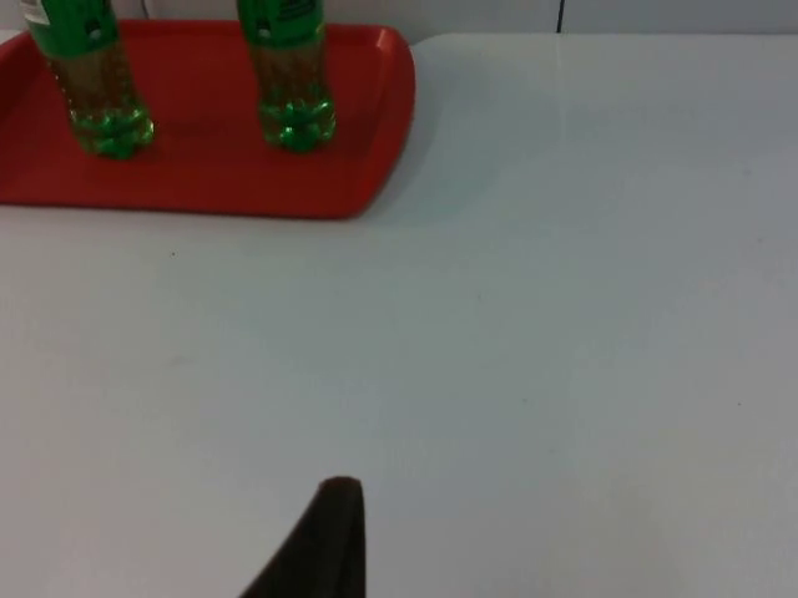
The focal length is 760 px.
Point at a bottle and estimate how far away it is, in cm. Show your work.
Location: (76, 31)
Edges: (59, 84), (126, 59)
Span in the image = √((126 − 59)² + (84 − 59)²) = 72 px
Physical span ≈ 5.3 cm
Distance = focal length × physical span ÷ span in the image = 760 × 5.3 ÷ 72 = 55.9 cm
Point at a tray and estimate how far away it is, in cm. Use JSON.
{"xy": [208, 162], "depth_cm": 61.6}
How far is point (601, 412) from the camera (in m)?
0.460
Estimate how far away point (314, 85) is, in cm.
59.3
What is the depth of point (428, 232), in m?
0.565
